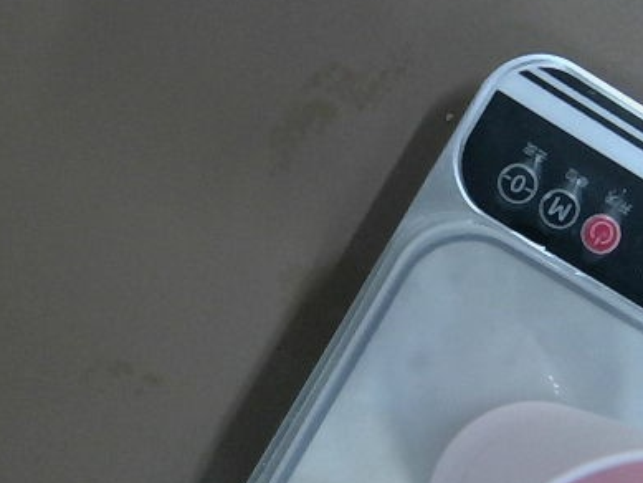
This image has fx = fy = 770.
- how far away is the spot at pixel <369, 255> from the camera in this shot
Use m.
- About 0.243 m
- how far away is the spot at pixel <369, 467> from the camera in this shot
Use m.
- About 0.214 m
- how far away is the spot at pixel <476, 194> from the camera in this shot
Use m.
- About 0.221 m
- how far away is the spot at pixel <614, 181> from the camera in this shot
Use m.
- About 0.221 m
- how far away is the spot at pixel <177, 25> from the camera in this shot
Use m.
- About 0.236 m
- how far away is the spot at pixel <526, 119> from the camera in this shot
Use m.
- About 0.220 m
